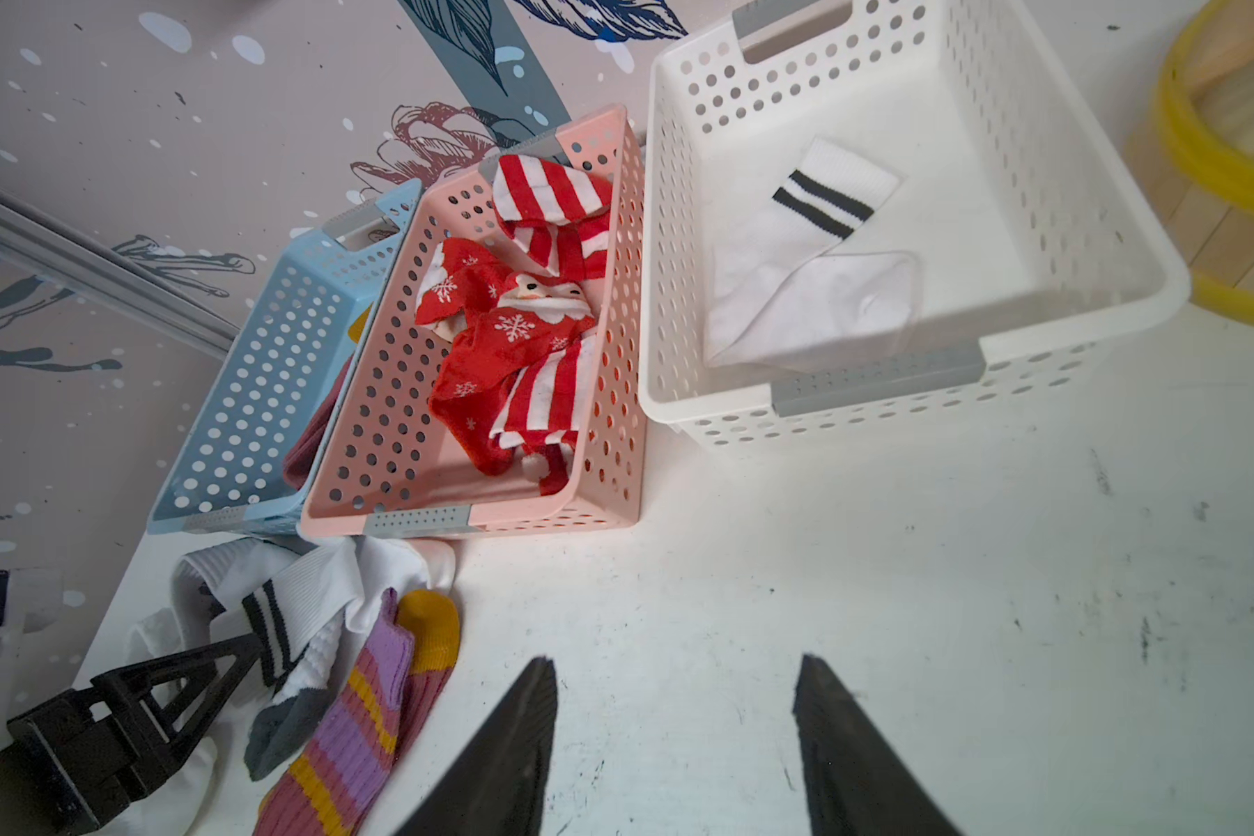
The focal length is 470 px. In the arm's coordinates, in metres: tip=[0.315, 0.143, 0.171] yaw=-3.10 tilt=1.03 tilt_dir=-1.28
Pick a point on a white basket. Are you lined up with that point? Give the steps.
White basket: pixel (1158, 288)
Where the gripper would land if it went straight down: (801, 692)
Gap right in the picture ≈ 0.151 m
Gap up in the picture ≈ 0.115 m
Picture right, in the arm's axes = (cos(yaw), sin(yaw)) = (cos(-3.10), sin(-3.10)) = (-0.999, -0.042)
Picture up, in the arm's axes = (-sin(yaw), cos(yaw)) = (0.042, -0.999)
Move = gap right · picture right + gap up · picture up = 0.151 · (-0.999, -0.042) + 0.115 · (0.042, -0.999) = (-0.146, -0.121) m
New position = tip + move = (0.315, 0.143) + (-0.146, -0.121) = (0.169, 0.022) m
Length of the move = √((-0.146)² + (-0.121)²) = 0.190 m
Lined up (within 0.02 m)? 0.190 ≥ 0.02, so no
